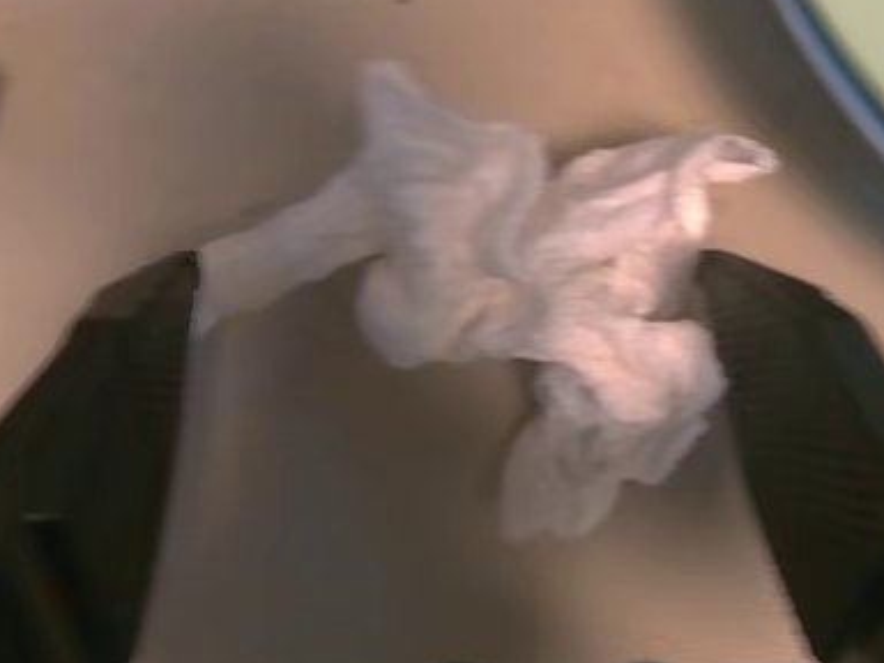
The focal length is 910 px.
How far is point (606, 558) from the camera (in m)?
0.125
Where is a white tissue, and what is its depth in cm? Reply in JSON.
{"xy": [507, 263], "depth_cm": 12.4}
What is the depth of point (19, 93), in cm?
16.8
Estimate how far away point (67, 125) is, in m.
0.164
